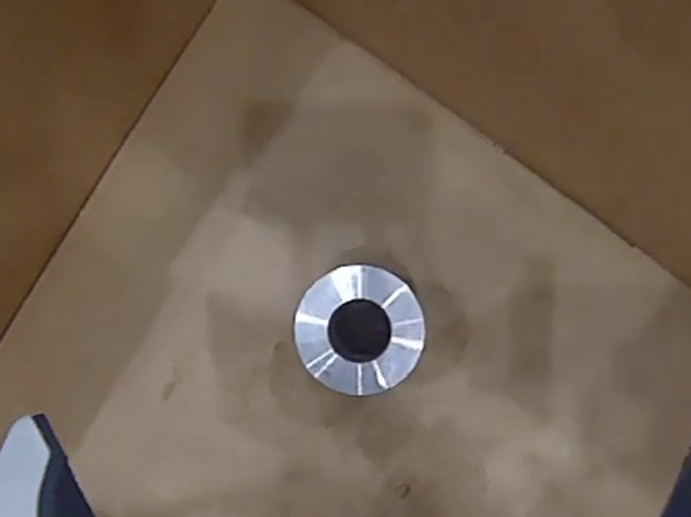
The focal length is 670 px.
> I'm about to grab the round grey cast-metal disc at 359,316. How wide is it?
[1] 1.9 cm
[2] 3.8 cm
2
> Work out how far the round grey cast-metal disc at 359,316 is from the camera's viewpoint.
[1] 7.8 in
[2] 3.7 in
1
